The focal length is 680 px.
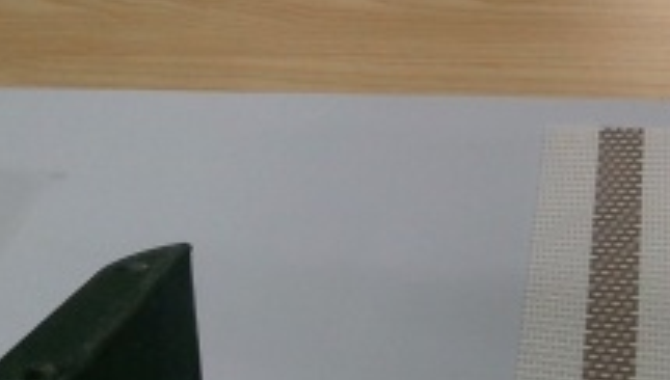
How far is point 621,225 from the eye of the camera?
6.36 inches

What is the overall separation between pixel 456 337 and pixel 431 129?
0.065m

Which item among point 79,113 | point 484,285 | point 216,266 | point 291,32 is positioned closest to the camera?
point 484,285

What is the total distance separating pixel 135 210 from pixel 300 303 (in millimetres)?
66

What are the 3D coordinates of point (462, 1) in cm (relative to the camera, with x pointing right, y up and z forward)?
(4.8, 6.9, 25.2)

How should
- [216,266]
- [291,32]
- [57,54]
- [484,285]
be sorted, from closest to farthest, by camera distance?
[484,285]
[216,266]
[291,32]
[57,54]

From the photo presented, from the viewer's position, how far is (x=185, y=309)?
91mm

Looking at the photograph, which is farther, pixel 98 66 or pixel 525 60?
pixel 98 66

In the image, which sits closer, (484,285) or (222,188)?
(484,285)

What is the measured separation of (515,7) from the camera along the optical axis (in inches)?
9.57

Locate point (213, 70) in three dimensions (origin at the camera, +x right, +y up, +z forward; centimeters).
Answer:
(-4.6, 4.5, 26.8)

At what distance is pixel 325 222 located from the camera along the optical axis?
18.8 cm

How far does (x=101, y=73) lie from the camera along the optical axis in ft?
0.937

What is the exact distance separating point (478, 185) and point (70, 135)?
14.0cm

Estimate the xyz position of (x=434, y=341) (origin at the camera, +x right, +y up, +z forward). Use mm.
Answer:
(24, -36, 159)

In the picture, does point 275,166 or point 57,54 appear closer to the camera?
point 275,166

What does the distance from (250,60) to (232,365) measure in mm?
133

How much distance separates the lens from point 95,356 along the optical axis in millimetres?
70

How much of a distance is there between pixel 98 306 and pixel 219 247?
0.114 m

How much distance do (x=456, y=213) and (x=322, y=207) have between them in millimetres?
38

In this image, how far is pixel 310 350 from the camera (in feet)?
0.549

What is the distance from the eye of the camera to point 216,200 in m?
0.203

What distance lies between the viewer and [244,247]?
0.626 feet
